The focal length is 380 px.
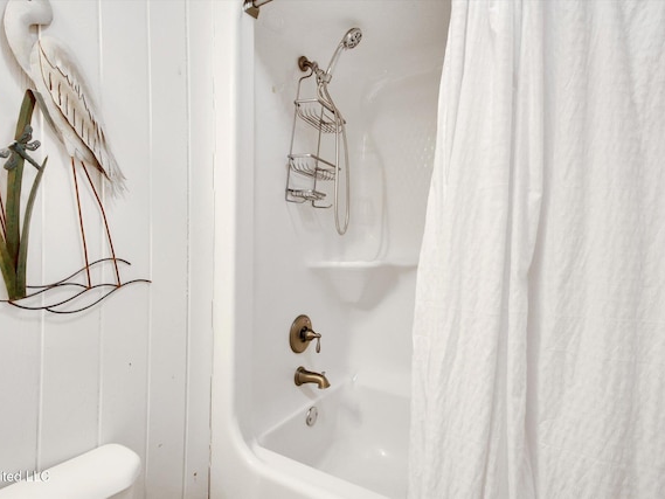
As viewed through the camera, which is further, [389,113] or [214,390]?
[389,113]

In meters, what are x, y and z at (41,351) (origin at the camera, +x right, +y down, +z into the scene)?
(-0.55, 0.19, 0.71)

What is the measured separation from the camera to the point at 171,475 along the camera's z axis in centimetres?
97

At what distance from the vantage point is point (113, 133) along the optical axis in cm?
83

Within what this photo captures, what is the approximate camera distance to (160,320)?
934mm

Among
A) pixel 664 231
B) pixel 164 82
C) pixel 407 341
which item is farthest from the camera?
pixel 407 341

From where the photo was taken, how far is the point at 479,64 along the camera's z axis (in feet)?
2.49

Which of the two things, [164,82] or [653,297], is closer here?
[653,297]

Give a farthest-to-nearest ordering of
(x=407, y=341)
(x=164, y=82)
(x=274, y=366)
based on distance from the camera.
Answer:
(x=407, y=341), (x=274, y=366), (x=164, y=82)

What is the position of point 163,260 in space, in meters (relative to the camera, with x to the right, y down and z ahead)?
(-0.43, 0.03, 0.94)

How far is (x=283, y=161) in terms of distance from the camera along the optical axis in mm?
1320

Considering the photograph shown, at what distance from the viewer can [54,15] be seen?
2.37ft

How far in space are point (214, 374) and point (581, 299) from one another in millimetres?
894

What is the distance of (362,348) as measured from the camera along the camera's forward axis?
1.81m

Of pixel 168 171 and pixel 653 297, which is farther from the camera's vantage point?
pixel 168 171

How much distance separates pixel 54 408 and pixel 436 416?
75 cm

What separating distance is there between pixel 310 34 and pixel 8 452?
143 cm

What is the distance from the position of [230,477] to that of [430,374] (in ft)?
2.07

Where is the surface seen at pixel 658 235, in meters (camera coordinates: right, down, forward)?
(0.54, -0.02, 0.64)

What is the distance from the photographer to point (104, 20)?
2.65 feet

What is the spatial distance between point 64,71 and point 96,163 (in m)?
0.17

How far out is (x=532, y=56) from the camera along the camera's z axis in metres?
0.71

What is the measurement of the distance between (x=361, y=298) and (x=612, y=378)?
120cm
